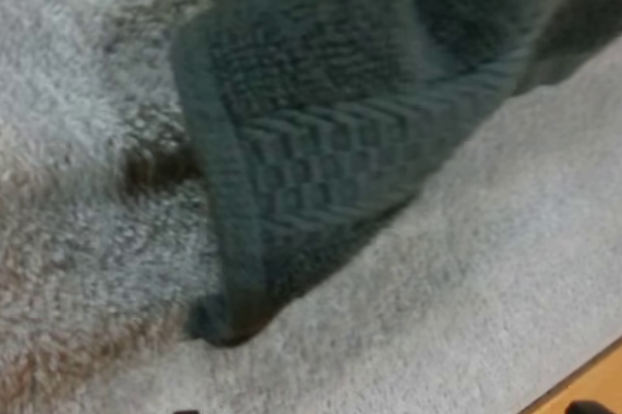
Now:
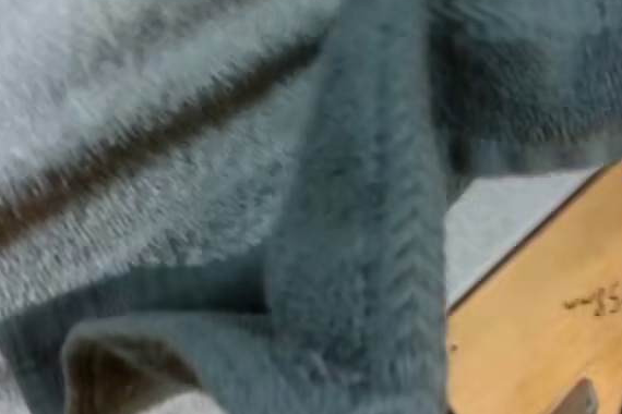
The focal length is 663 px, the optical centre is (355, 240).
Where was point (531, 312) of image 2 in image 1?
[616, 396]
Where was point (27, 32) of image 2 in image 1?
out of view
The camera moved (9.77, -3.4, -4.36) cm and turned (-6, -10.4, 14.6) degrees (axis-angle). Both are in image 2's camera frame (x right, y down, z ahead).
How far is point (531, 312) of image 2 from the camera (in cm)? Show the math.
In image 1: (616, 396)
Lens distortion: small
Without the rotation = (616, 396) rotated by (6, 10.4, -14.6) degrees = (787, 244)
Parallax in x = 787 - 531 = 256 px
Pixels from centre = 787 - 355 = 432 px
Depth = (focal length · move right - pixels from centre · move ahead) / parallax = (663 · 9.77 - 432 · (-4.36)) / 256 = (6477.51 - (-1883.52)) / 256 = 8361.03 / 256 = 32.7 cm
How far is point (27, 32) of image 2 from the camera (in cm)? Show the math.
In image 1: out of view, so can't triangulate
Depth ≈ 19.7 cm
